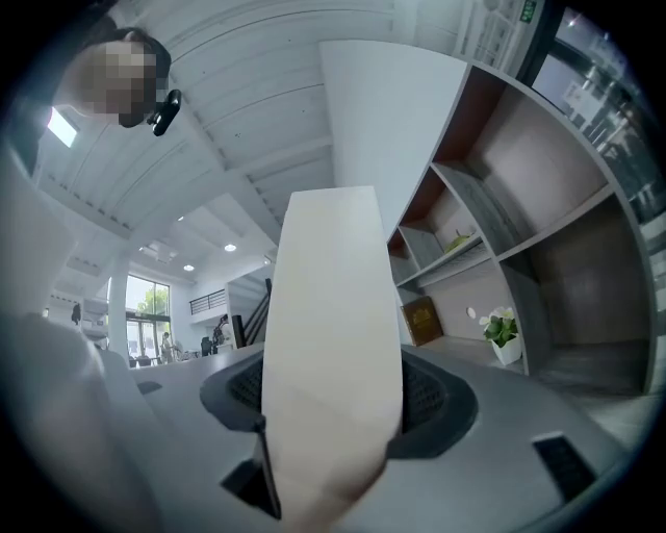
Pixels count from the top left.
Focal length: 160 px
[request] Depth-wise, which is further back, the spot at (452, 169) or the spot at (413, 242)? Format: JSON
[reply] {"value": "spot at (413, 242)"}
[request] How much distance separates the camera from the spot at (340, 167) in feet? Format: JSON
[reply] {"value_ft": 5.2}
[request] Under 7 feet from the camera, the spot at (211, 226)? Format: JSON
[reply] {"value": false}
